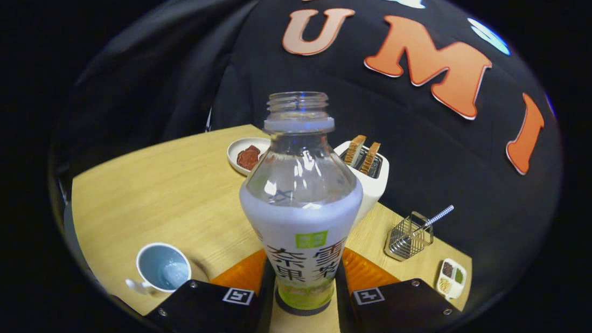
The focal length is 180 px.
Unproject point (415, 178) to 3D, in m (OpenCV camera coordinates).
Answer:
(0.339, 0.034, 0.419)

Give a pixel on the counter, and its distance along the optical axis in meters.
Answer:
(172, 189), 0.347 meters

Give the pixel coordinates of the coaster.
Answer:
(303, 312)

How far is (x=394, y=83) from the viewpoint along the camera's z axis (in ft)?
1.23

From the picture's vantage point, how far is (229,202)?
36.8 cm

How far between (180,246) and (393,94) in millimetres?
633

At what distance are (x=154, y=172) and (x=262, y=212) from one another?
0.49 meters

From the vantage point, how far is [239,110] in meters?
0.81

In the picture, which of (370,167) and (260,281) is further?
(370,167)

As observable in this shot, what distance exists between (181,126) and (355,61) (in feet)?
2.88

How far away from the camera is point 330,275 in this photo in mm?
94

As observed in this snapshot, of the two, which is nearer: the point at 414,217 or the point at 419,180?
the point at 414,217

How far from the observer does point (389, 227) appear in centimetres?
37.5

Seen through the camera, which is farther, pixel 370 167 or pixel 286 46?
pixel 286 46

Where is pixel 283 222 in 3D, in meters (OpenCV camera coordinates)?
(-0.005, 0.024, 0.065)

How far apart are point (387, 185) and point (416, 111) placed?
0.867 ft

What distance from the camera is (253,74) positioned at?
68.6 cm

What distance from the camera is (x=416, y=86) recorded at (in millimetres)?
338

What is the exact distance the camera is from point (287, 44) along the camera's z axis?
1.762 ft
